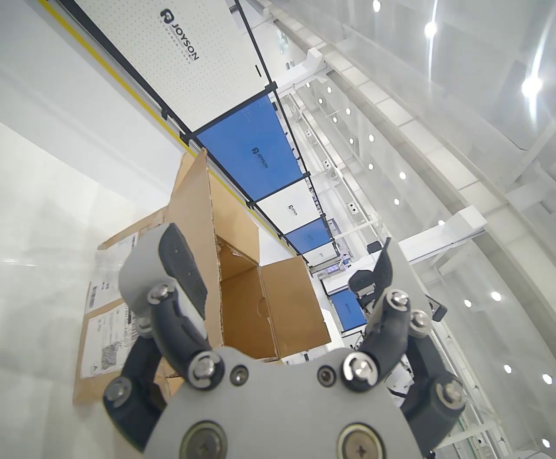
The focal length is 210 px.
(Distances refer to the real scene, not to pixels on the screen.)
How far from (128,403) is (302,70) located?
29.649 ft

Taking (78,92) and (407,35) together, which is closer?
(78,92)

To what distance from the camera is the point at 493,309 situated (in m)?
5.064

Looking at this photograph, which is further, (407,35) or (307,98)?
(307,98)

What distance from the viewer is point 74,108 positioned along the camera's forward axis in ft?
3.686

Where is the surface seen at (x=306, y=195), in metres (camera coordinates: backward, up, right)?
(-3.794, 0.615, 0.420)

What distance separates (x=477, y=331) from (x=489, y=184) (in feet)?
13.470

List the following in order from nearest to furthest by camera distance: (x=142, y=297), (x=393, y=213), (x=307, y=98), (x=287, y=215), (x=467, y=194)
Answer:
(x=142, y=297)
(x=287, y=215)
(x=467, y=194)
(x=393, y=213)
(x=307, y=98)

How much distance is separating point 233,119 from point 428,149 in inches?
225.18

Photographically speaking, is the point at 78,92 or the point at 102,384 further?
the point at 78,92

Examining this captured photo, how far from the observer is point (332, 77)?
748.7cm

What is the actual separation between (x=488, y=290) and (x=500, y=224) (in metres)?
1.825

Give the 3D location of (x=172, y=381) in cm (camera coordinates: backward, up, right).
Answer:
(-20.2, -15.5, -11.3)

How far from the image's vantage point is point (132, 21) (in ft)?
4.663

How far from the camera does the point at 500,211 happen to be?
15.764ft

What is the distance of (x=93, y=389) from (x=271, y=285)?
0.373m

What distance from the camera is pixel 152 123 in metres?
1.840

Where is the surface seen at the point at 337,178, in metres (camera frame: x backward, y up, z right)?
(-7.992, 1.951, 2.067)

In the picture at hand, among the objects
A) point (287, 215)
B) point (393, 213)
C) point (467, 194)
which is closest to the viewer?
point (287, 215)

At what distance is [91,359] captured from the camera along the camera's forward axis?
0.792 ft

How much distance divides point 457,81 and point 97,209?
22.624 feet

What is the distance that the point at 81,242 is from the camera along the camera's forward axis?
1.067ft

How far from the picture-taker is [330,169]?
8044mm
